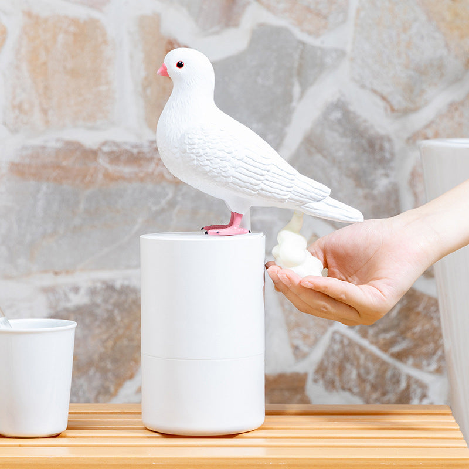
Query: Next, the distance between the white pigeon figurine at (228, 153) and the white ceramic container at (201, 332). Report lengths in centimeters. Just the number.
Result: 14.1
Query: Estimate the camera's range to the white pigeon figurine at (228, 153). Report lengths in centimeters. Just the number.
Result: 74.3
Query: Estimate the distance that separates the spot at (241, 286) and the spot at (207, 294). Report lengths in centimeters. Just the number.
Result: 2.8
